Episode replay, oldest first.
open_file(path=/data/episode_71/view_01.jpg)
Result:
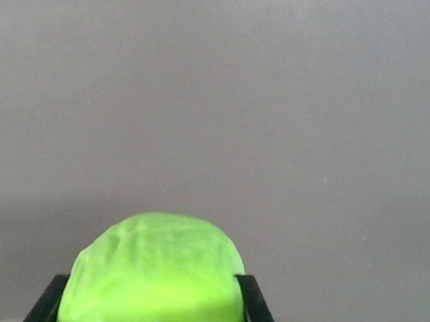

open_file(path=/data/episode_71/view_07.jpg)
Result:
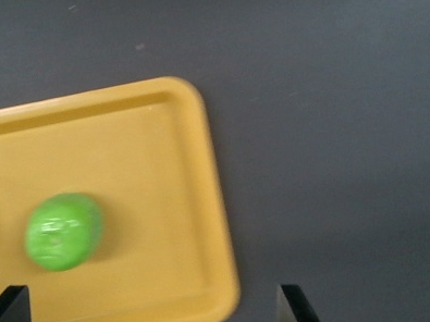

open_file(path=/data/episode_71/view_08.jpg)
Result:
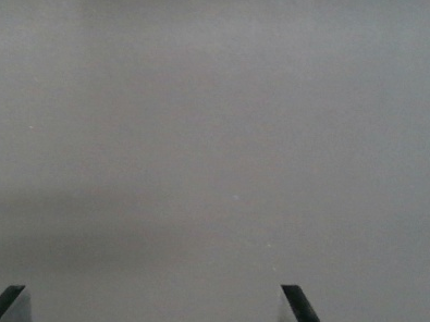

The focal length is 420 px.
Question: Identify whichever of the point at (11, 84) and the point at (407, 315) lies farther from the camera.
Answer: The point at (407, 315)

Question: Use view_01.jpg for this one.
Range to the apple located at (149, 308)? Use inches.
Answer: 5.4 inches

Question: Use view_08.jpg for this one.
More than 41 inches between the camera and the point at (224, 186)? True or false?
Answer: False

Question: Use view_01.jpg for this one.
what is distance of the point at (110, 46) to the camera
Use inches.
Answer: 18.5 inches

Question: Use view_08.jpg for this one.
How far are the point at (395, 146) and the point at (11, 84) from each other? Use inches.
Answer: 20.7 inches

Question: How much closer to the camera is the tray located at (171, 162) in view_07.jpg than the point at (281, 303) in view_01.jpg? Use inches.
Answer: 4.0 inches

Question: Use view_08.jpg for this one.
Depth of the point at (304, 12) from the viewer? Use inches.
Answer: 21.8 inches

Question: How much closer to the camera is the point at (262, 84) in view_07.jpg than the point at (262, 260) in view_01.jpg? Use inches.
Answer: 3.0 inches

